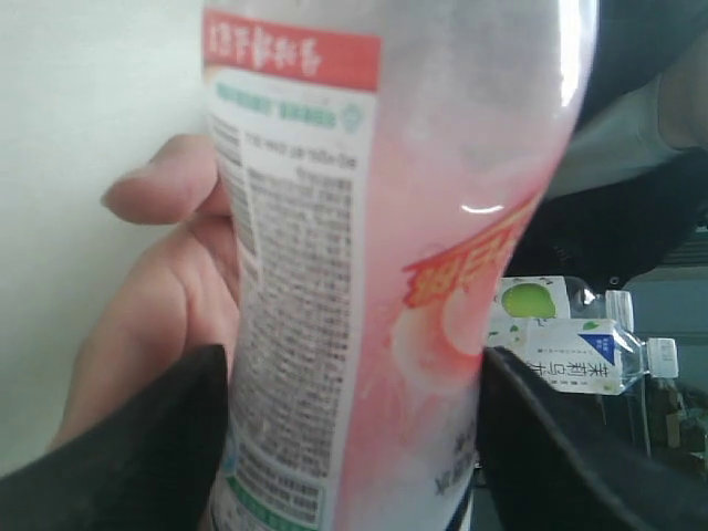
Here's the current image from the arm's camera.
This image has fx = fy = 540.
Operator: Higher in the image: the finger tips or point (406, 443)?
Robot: the finger tips
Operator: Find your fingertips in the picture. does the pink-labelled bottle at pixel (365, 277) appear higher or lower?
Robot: higher
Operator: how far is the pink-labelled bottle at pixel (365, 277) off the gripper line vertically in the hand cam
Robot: 1.4 inches up
